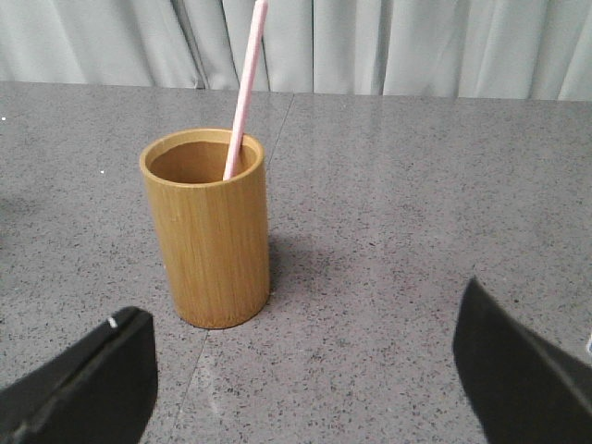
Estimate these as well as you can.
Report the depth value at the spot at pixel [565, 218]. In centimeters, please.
45.2cm.
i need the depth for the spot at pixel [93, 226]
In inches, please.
18.0in.
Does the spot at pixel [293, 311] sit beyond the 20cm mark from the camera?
Yep.
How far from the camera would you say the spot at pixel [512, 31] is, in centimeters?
63.4cm.
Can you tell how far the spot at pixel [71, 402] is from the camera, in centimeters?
7.9cm.
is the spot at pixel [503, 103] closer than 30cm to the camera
Nope.
